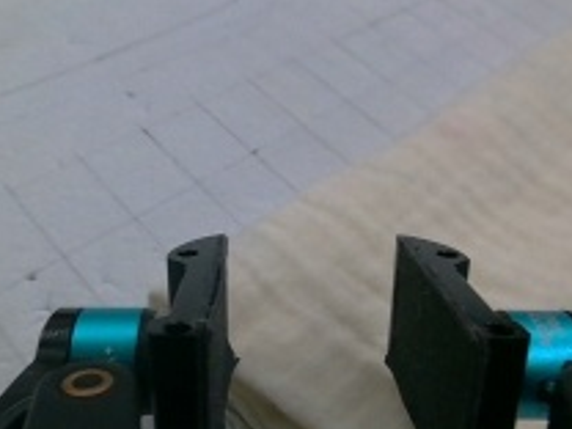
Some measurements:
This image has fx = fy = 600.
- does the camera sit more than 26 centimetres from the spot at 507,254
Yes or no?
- no
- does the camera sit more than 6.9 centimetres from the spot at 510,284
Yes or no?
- yes
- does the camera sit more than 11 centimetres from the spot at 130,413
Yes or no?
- no
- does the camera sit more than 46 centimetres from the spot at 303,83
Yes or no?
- no
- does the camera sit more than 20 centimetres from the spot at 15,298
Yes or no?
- no
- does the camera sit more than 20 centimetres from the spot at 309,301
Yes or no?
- no
